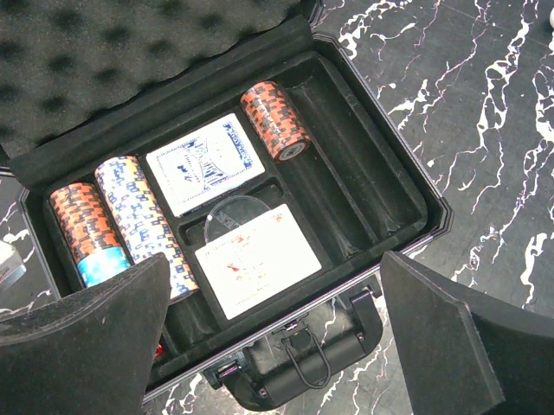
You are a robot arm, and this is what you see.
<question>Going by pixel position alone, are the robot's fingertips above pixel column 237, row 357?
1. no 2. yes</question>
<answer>2</answer>
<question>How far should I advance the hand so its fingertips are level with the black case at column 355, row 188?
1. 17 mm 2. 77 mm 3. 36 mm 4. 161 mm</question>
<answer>4</answer>
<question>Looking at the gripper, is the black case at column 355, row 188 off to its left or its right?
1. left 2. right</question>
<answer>2</answer>
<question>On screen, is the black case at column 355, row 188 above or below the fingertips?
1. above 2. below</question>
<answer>1</answer>
